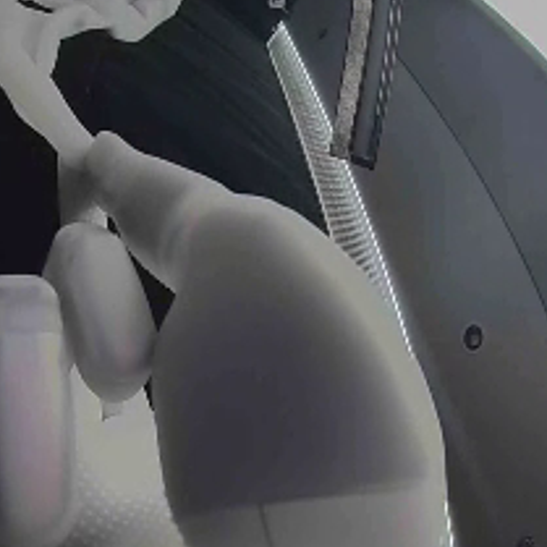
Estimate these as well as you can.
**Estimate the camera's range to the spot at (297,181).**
Its depth is about 6.7 feet.

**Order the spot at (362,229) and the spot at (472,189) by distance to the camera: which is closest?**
The spot at (472,189) sits closer.

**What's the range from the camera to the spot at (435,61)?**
It's about 5.6 feet away.

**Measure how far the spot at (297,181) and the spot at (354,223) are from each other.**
It comes to 1.2 feet.

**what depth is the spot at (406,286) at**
Somewhere near 5.5 feet.

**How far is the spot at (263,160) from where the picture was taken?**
Close to 6.0 feet.

